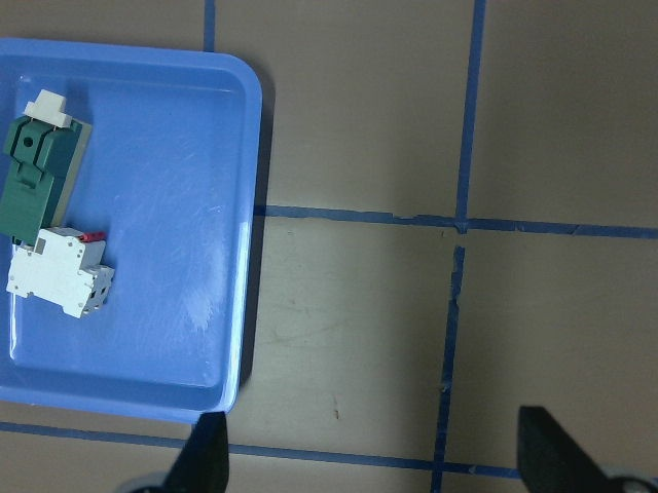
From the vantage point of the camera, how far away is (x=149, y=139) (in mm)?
440

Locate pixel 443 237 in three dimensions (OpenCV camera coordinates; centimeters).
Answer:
(10.2, -0.7, 44.1)

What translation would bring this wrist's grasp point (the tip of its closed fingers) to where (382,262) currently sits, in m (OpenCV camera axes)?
(0.035, -0.043, 0.286)

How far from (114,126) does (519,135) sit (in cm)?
37.1

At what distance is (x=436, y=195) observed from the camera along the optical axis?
0.44 metres

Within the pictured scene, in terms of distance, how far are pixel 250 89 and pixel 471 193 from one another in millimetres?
217

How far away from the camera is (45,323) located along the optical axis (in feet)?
1.52

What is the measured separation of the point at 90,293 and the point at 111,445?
0.562 ft

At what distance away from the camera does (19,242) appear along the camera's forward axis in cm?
43.4

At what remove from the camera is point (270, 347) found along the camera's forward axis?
460 millimetres

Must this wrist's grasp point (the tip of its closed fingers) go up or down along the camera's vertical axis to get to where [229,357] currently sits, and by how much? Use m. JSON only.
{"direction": "down", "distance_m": 0.043}

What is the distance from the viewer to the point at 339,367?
460mm

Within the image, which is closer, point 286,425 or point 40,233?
point 40,233

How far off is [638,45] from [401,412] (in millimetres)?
396

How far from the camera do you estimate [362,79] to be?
16.85 inches

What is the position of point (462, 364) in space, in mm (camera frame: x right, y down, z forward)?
(123, 113, 454)

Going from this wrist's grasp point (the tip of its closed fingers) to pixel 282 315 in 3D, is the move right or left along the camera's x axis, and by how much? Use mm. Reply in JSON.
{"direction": "left", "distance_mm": 61}

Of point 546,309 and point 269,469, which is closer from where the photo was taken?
point 546,309

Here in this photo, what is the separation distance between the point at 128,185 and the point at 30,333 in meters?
0.18

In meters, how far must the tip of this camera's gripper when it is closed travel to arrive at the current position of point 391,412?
0.32

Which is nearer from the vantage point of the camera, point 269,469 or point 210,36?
point 210,36

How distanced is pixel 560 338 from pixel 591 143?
181mm

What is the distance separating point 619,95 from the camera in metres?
0.42

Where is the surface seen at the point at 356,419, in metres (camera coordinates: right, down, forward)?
(0.022, 0.170, 0.465)

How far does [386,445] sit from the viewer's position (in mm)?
467
